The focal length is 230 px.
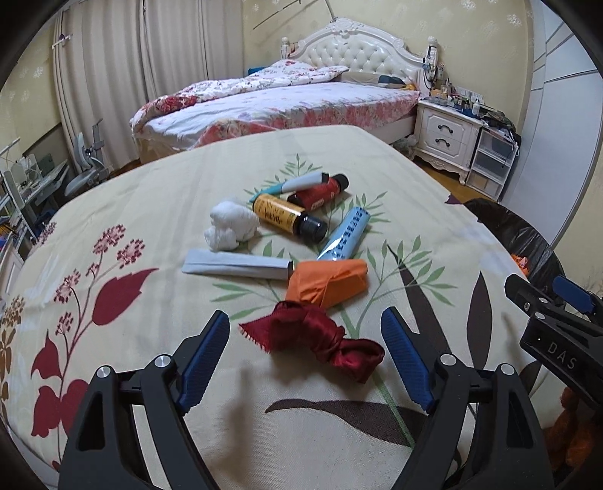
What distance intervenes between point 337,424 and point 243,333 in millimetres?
80

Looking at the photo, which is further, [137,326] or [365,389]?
[137,326]

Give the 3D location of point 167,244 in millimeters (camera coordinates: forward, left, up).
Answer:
(200, 136, 9)

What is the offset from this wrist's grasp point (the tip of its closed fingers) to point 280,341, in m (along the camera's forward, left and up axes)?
(-0.022, 0.012, -0.009)

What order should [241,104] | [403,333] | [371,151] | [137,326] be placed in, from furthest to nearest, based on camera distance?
1. [241,104]
2. [371,151]
3. [137,326]
4. [403,333]

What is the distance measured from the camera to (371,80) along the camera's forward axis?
1.46 metres

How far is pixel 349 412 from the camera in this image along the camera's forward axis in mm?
102

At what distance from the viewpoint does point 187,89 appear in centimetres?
138.9

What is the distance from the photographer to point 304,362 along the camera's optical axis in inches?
4.91

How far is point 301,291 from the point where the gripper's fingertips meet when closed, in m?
0.02

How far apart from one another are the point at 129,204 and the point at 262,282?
0.874 feet

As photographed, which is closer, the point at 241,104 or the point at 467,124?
the point at 241,104

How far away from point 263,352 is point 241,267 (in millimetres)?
63

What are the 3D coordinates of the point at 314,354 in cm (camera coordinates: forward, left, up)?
(12.8, -0.5, -6.0)

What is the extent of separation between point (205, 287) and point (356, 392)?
0.13 metres

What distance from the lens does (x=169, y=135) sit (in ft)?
2.38

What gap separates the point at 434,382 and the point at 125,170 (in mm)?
3084

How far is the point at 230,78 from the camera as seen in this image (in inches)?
90.85

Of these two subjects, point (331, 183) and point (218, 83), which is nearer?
point (331, 183)

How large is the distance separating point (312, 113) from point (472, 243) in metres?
0.78

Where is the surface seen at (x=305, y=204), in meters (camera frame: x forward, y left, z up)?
(0.205, 0.000, 0.044)

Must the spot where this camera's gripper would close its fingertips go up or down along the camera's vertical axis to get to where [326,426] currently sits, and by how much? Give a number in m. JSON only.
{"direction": "down", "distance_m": 0.057}

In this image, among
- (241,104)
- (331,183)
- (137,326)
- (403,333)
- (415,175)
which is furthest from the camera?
(241,104)

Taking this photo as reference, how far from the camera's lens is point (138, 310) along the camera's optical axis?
0.483ft

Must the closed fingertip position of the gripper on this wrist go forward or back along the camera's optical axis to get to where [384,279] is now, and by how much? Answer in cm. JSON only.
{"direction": "forward", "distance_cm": 3.4}

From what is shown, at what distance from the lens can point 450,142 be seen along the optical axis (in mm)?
1362

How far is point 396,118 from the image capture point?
1228 mm
